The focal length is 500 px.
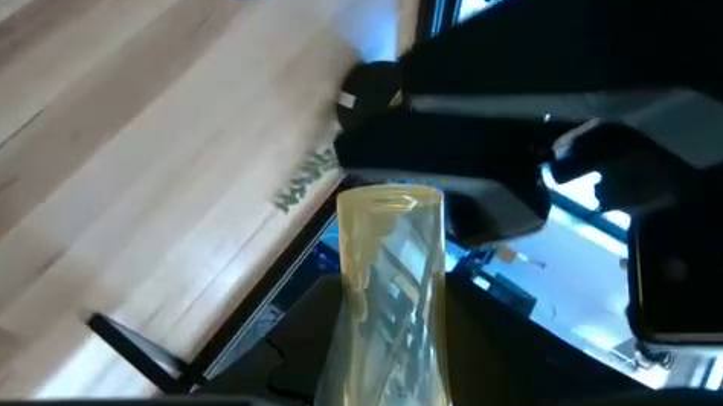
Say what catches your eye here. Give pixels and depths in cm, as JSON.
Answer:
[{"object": "yellow bottle", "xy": [385, 333], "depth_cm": 10.6}]

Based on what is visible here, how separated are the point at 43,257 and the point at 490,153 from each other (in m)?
0.267

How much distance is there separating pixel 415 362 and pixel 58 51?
0.717 feet

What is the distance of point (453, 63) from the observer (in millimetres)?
97

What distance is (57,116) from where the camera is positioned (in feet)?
0.790

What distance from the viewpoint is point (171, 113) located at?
309mm

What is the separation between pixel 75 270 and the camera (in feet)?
1.010

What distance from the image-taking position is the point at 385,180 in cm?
13.5

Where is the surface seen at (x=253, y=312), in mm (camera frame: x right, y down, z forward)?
(-125, 126, 569)

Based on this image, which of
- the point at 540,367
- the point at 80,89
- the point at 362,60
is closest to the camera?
the point at 540,367

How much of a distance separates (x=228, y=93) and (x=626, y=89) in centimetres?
30.2

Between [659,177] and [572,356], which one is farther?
[659,177]

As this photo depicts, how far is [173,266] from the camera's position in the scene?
40.5 cm

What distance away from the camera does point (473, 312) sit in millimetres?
85

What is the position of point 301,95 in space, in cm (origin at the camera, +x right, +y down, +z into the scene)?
(-5.3, -9.5, 43.7)

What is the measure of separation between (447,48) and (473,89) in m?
0.010

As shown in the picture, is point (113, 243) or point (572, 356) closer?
point (572, 356)

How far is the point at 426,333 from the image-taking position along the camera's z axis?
0.349 feet
